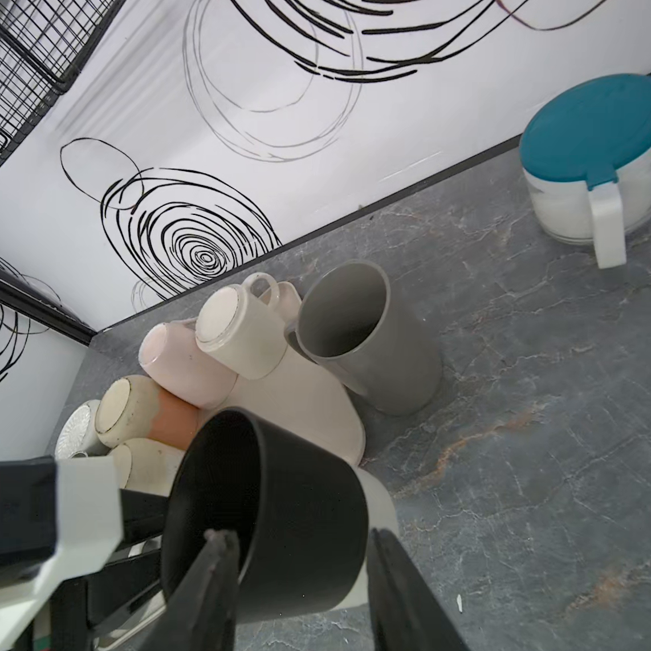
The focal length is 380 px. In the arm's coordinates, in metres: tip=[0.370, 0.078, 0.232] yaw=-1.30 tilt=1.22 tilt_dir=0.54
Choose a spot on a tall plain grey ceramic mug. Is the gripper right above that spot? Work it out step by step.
Tall plain grey ceramic mug: at (387, 343)
Going straight down, the gripper lands at: (504, 608)
Error right in the picture: about -0.011 m
Error up in the picture: about 0.138 m
Picture right, in the arm's axes = (cos(yaw), sin(yaw)) = (cos(-1.30), sin(-1.30)) = (0.267, -0.964)
Picture up, in the arm's axes = (-sin(yaw), cos(yaw)) = (0.964, 0.267)
Move = error right * picture right + error up * picture up = -0.011 * (0.267, -0.964) + 0.138 * (0.964, 0.267) = (0.130, 0.047) m
Goal = tip + move = (0.370, 0.078) + (0.130, 0.047) = (0.500, 0.125) m
Length of the move = sqrt(0.130^2 + 0.047^2) = 0.138 m
Lined up (within 0.02 m)? 0.138 >= 0.02, so no
